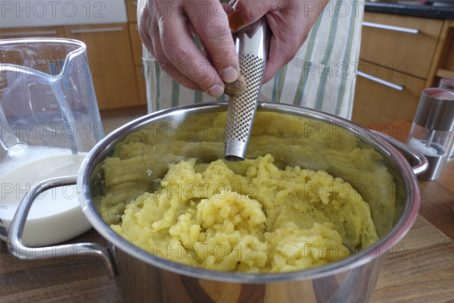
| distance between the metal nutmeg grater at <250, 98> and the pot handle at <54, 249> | 0.19 meters |
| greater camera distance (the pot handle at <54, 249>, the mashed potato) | the mashed potato |
